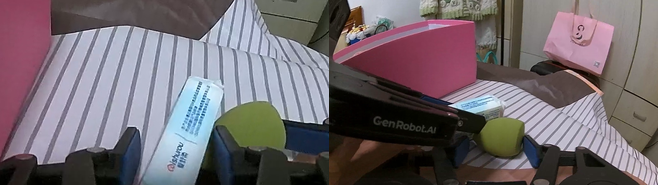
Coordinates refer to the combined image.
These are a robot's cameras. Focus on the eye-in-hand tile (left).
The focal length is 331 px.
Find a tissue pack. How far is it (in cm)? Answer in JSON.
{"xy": [185, 139], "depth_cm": 13.2}
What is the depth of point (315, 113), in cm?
23.6
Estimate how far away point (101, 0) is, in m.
0.34
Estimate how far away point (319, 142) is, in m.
0.17
